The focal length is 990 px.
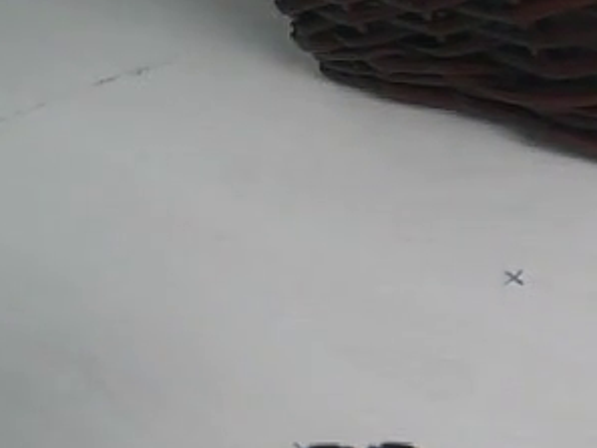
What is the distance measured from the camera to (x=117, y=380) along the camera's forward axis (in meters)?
0.46

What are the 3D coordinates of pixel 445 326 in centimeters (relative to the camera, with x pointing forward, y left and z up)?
(38.4, -5.7, -4.0)

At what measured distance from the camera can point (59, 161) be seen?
57.7cm

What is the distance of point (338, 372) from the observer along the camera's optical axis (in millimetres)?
397

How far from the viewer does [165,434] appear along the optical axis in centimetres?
42.4

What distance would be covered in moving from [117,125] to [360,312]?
0.737 feet

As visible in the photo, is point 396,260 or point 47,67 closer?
point 396,260

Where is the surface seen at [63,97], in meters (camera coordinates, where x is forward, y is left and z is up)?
(0.613, 0.142, 0.077)

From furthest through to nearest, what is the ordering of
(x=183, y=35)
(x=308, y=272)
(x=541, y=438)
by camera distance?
1. (x=183, y=35)
2. (x=308, y=272)
3. (x=541, y=438)

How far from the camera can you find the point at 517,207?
1.310 ft

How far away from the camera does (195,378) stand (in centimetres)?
43.3

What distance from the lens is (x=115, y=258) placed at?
0.51 metres

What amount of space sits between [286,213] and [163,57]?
0.17 m

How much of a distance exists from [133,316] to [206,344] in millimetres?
50

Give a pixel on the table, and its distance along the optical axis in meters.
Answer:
[19,304], 0.522 meters

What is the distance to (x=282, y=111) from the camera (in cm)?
50.5

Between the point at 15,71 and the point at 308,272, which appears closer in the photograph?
the point at 308,272

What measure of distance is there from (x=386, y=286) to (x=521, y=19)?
0.12m
